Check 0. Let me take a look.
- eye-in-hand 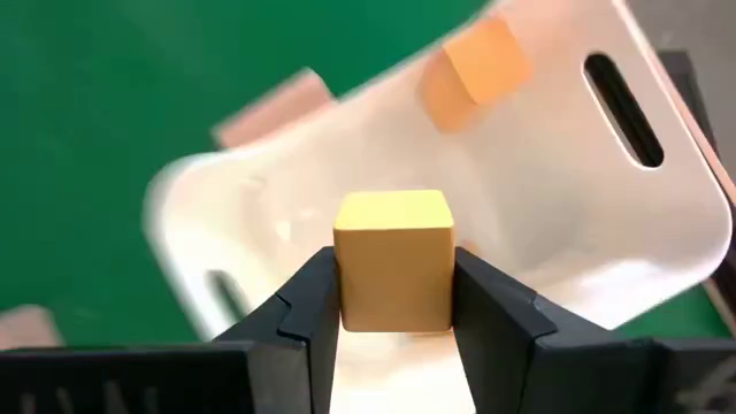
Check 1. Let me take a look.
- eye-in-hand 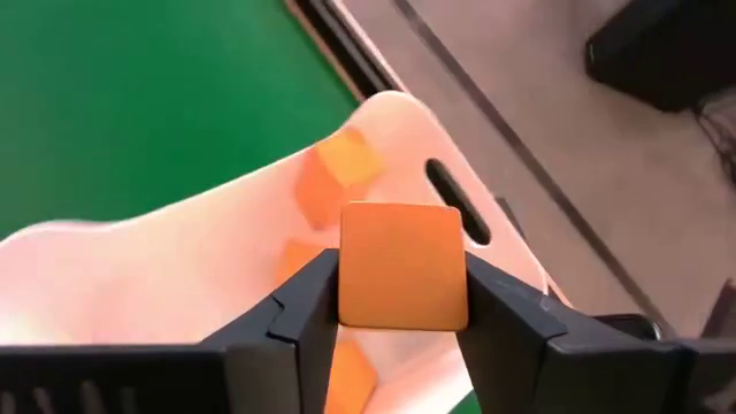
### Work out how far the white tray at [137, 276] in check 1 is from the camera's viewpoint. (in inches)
Its depth is about 7.0 inches.

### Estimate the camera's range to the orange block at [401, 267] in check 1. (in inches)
Roughly 3.5 inches.

